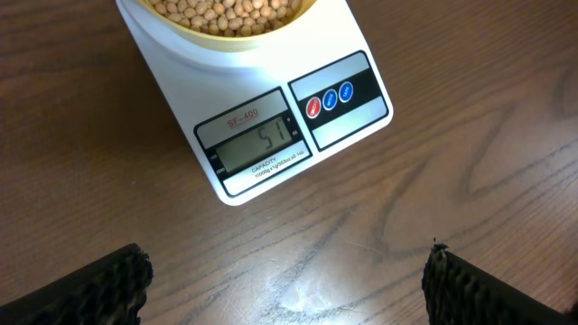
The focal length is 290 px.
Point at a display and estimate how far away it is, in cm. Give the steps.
Position in the image: (249, 147)
Edges: (222, 161), (286, 128)
Size in pixels = √((286 − 222)² + (161 − 128)²) = 72 px
Physical size ≈ 5.0 cm
Distance = focal length × physical size ÷ size in pixels = 290 × 5.0 ÷ 72 = 20.1 cm
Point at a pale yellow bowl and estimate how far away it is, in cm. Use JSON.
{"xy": [219, 43], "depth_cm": 16.3}
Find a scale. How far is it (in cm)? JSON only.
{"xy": [277, 103], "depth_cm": 20.7}
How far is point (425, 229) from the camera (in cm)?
25.0
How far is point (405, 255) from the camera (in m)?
0.245
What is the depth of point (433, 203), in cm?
25.3
